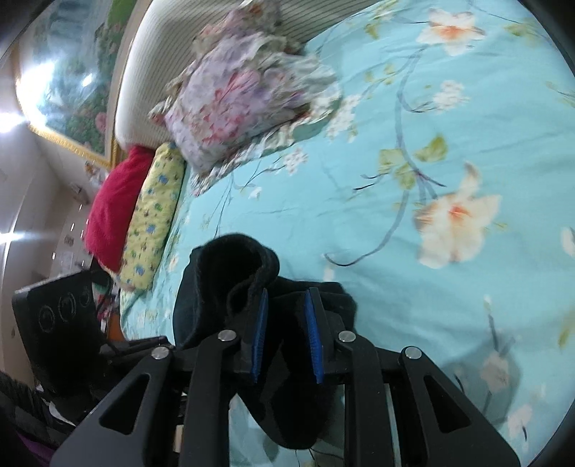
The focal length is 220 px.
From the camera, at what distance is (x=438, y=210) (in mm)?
131

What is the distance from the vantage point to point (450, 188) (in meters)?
0.13

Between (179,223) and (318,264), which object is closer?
(318,264)

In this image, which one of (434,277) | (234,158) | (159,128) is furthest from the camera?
(159,128)

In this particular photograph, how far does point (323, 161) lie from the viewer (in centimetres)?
26.4

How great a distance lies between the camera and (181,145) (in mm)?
502

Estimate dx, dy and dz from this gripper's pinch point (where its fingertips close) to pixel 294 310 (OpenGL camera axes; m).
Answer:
(0.004, -0.004, 0.010)

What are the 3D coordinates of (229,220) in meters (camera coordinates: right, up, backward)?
(-0.098, 0.029, -0.384)

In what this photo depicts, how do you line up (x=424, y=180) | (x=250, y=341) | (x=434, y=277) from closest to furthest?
(x=250, y=341) → (x=434, y=277) → (x=424, y=180)

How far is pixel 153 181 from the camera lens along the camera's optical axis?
2.143ft

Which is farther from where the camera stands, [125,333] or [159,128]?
[125,333]

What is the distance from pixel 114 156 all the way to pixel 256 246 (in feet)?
5.54

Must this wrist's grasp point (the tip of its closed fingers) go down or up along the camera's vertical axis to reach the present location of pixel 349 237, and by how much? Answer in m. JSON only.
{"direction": "up", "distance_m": 0.036}

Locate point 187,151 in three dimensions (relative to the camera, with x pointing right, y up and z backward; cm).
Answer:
(-25.2, 22.0, -50.2)

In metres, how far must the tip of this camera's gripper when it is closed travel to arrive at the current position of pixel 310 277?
0.09

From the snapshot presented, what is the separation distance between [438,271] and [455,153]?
0.311 ft

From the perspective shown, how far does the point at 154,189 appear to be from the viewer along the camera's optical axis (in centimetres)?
65.7

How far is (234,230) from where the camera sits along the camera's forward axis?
1.181ft

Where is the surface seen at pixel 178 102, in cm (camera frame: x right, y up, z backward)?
(-25.8, 32.4, -41.7)

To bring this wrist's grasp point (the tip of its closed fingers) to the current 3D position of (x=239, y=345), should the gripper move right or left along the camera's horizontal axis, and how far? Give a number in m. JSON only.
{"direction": "left", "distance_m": 0.017}

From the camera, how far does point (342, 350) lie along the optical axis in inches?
2.71

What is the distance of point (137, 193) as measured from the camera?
673mm

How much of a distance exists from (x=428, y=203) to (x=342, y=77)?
0.849ft

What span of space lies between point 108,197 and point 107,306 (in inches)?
103.30

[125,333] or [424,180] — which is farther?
[125,333]

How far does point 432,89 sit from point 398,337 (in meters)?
0.23

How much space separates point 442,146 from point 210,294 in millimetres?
205
